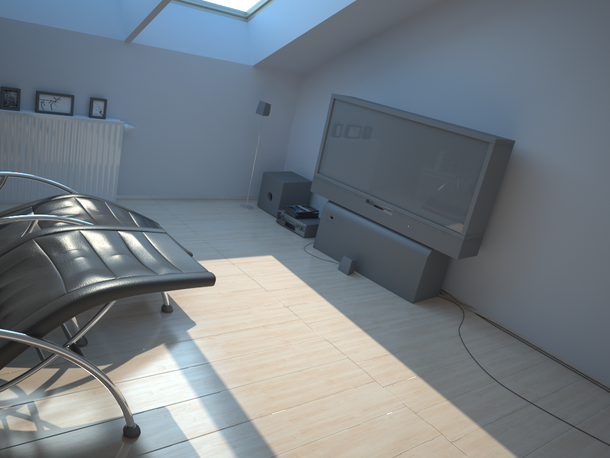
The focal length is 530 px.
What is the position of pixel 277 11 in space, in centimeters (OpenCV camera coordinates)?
(-28, -217, 527)

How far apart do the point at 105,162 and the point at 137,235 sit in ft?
8.48

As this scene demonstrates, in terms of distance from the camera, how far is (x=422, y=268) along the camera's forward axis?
4.27 metres

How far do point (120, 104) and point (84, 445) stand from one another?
3.52 metres

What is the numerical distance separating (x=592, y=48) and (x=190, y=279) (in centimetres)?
318

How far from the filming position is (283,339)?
338 centimetres

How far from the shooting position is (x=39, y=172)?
15.1ft

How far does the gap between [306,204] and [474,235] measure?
2.29 metres

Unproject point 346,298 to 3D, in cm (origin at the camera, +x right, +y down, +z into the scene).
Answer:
(33, 55, 417)

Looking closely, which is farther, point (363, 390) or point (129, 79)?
point (129, 79)

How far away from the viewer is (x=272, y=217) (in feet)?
19.0

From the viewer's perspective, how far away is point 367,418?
9.13 feet

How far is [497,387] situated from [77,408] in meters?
2.46

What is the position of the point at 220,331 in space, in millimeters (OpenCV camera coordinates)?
(-526, 641, 3297)

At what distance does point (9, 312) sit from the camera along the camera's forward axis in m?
2.02

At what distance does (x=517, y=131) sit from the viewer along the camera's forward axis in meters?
4.09

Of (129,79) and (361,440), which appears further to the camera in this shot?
(129,79)

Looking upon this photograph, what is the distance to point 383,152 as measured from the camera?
4529 mm

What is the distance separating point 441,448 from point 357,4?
3.54m

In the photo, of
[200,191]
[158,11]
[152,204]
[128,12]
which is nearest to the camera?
[158,11]

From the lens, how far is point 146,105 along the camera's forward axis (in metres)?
5.09

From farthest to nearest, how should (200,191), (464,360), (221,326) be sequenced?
(200,191) > (464,360) > (221,326)

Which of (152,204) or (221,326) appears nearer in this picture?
(221,326)
